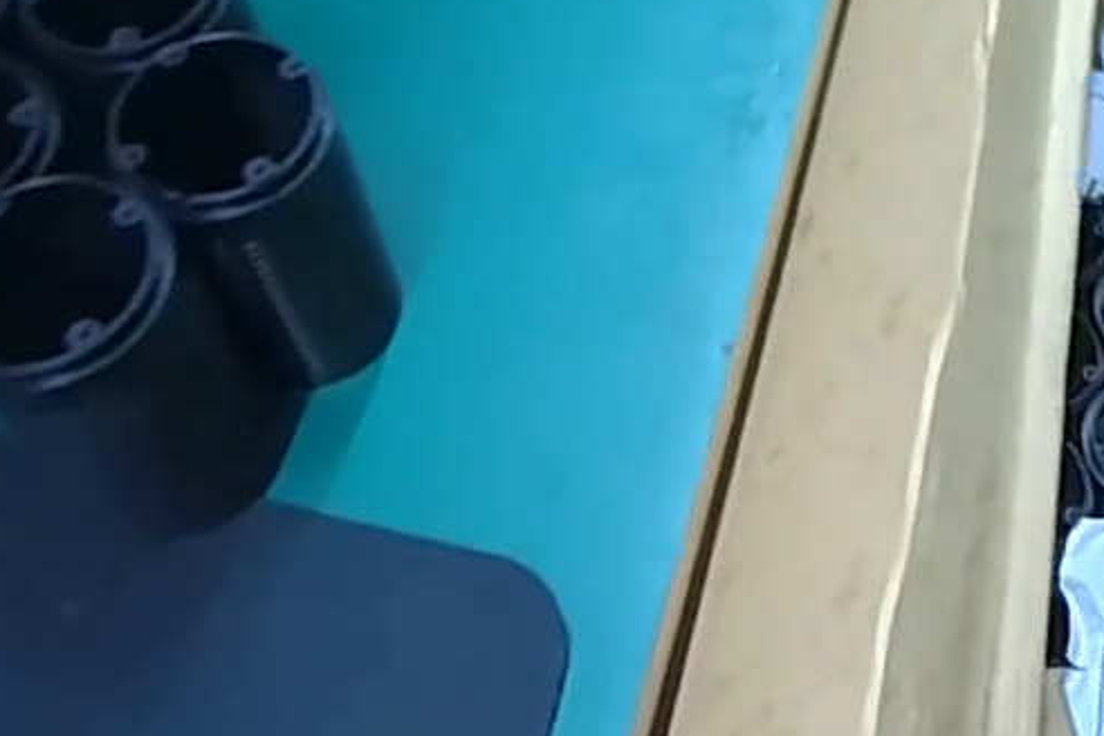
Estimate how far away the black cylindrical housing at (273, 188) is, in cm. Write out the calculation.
Edges: (156, 55), (391, 343)
True size ≈ 10.4 cm
Size in the image = sqrt((391 - 156)^2 + (343 - 55)^2) = 372 px
Focal length ≈ 1300 px
Depth = focal length * true size / size in the image = 1300 * 10.4 / 372 = 36.3 cm
